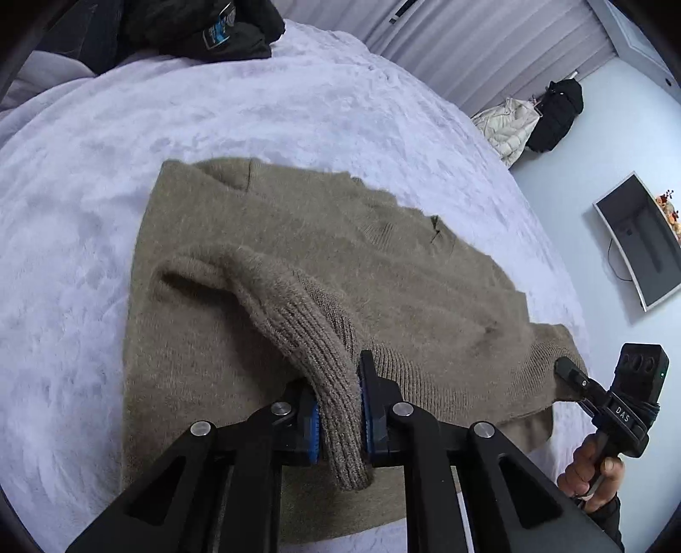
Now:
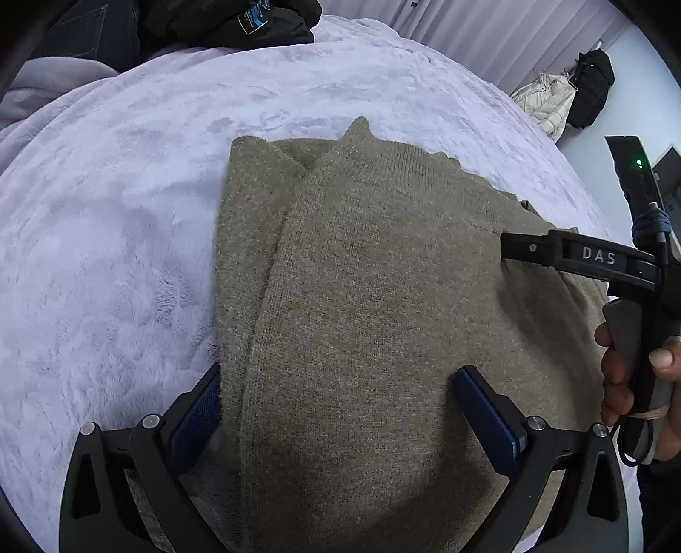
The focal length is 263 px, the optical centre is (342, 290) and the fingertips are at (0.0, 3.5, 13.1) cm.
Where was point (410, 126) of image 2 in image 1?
[325, 146]
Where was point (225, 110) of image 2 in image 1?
[168, 130]
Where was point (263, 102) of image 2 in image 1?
[201, 122]
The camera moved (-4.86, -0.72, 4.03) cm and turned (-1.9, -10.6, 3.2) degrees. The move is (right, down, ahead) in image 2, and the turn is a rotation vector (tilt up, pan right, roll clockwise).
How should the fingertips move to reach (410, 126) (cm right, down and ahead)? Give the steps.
In image 1: (325, 146)
Lens distortion: too large to triangulate
Depth by eye ≈ 22.2 cm
Right of the camera ≈ 6.8 cm
Down from the camera ≈ -16.7 cm
Offset = (right, down, depth) - fingertips = (6.8, -16.7, 22.2) - (0.0, 3.5, 13.1) = (6.8, -20.2, 9.1) cm
If I closed now, would that point be between the fingertips? no
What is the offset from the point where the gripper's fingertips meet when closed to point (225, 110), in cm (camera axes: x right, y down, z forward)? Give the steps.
In image 1: (168, 130)
Lens distortion: too large to triangulate
Depth by eye ≈ 15.9 cm
Right of the camera ≈ -9.4 cm
Down from the camera ≈ -14.5 cm
Offset = (right, down, depth) - fingertips = (-9.4, -14.5, 15.9) - (0.0, 3.5, 13.1) = (-9.4, -18.0, 2.8) cm
If I closed now, would that point be between the fingertips? no
